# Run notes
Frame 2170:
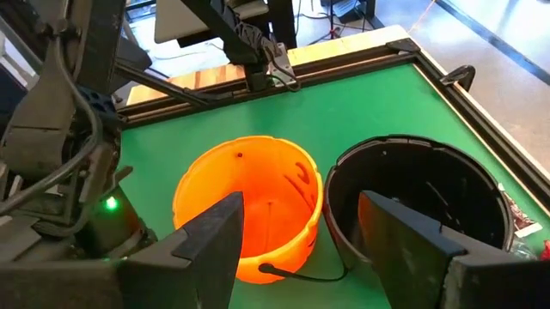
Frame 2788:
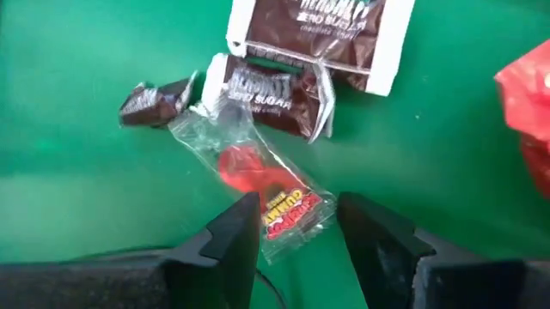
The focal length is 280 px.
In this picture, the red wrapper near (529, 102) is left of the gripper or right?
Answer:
right
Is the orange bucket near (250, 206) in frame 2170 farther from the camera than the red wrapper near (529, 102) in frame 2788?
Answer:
yes
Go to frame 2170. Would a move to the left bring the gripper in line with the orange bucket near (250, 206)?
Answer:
yes
